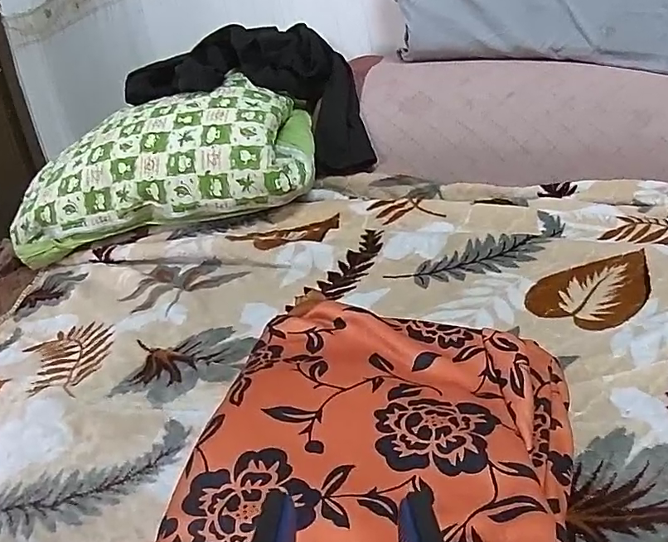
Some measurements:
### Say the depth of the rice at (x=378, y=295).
no rice visible

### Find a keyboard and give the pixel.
no keyboard in this image

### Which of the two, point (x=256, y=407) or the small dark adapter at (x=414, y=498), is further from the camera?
no small dark adapter in view

